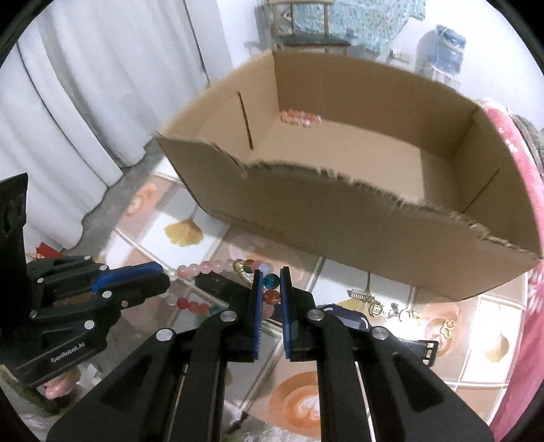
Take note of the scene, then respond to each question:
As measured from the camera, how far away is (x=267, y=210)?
14.9 cm

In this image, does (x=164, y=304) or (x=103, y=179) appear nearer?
(x=164, y=304)

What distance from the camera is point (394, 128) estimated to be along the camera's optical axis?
239 mm

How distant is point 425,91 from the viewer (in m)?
0.167

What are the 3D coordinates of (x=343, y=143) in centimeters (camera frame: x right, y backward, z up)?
(9.8, -25.3, 10.8)

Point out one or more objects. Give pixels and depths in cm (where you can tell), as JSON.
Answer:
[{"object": "pink bead bracelet", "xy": [300, 118]}, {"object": "multicolored bead bracelet", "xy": [218, 266]}, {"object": "cardboard box", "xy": [357, 218], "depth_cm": 10.9}]

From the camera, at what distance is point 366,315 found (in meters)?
0.154

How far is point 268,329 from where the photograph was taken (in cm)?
15.9

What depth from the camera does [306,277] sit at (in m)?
0.179

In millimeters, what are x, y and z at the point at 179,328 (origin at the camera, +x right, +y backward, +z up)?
(-84, -165, -97)

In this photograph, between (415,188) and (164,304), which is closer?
(164,304)

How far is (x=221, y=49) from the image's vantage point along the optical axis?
1.105m

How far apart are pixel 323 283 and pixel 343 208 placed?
9.1 cm

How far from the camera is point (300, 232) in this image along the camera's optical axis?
15.9 centimetres

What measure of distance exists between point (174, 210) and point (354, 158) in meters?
0.231

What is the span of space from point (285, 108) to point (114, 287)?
0.321 meters

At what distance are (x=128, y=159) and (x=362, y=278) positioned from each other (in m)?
1.352

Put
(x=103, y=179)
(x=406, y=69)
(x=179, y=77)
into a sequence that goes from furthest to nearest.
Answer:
(x=179, y=77) > (x=103, y=179) > (x=406, y=69)
